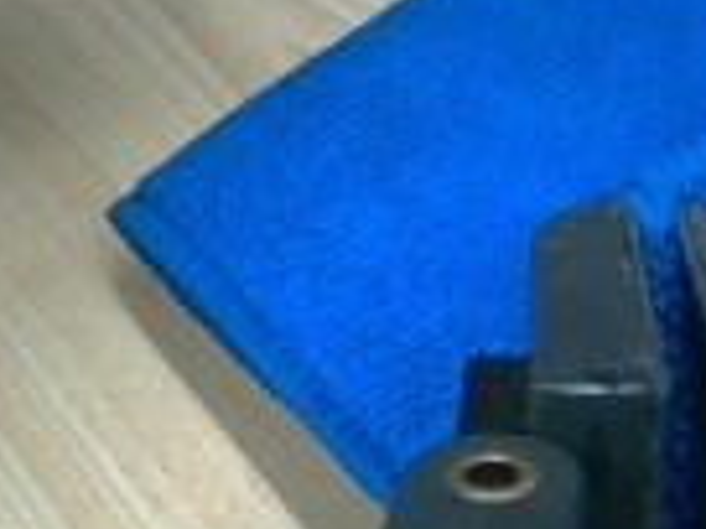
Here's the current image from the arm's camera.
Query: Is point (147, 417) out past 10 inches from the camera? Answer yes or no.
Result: No.
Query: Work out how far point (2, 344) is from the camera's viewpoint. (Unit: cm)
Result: About 18.7 centimetres.
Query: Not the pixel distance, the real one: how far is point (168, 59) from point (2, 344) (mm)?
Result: About 61 millimetres.
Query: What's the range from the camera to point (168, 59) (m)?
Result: About 0.215 metres.
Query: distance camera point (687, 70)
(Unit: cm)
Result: About 18.3 centimetres.
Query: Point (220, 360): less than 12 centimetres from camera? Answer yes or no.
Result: No.
